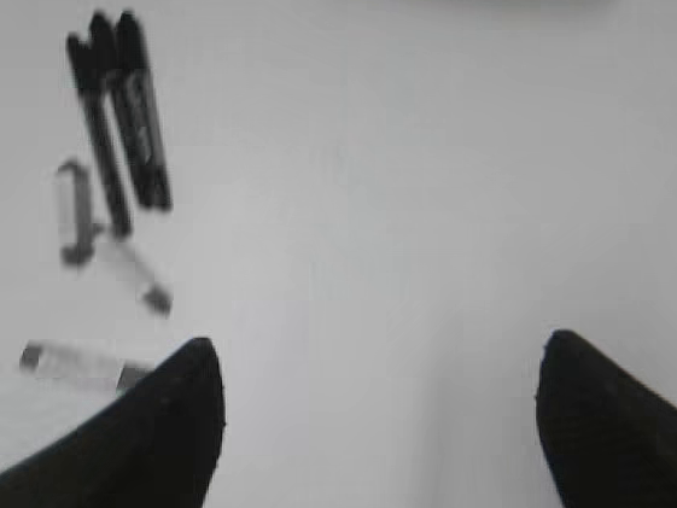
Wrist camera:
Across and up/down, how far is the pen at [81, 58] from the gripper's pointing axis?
169 millimetres left; 36 millimetres up
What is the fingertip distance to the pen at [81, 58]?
around 319 millimetres
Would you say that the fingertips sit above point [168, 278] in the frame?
no
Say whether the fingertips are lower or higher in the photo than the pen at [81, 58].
lower
